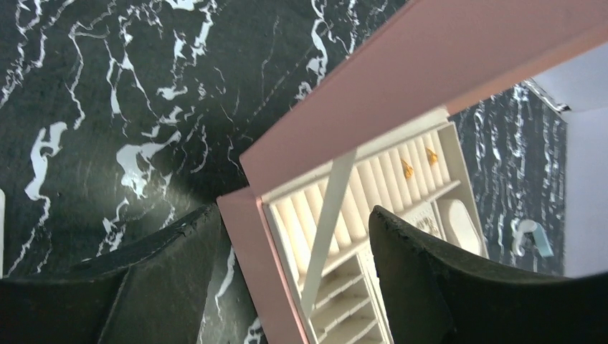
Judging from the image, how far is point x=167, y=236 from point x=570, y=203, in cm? 90 cm
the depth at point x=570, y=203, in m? 0.70 m
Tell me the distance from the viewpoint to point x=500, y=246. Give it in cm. 51 cm
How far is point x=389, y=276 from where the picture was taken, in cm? 12 cm
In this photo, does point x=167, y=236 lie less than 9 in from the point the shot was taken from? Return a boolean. True
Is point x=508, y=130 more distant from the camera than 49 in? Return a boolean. False
